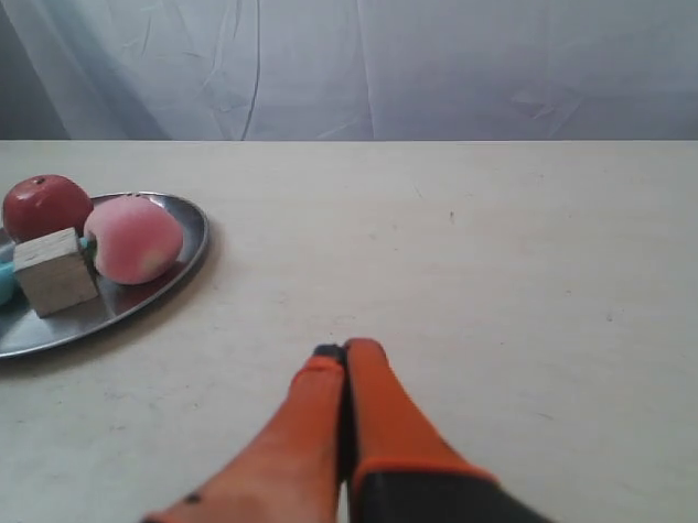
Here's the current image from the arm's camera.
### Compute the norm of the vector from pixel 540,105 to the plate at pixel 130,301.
Just about 22.4 inches.

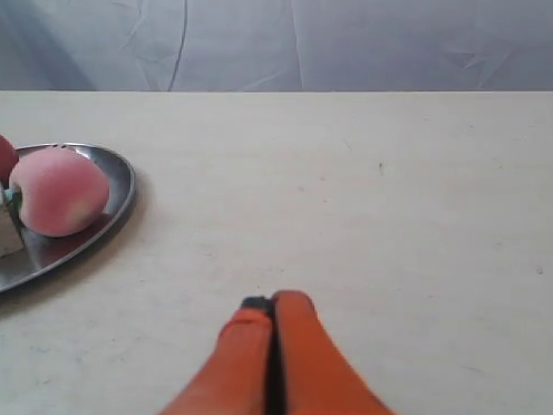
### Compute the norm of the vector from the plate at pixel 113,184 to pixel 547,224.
Just about 15.3 inches.

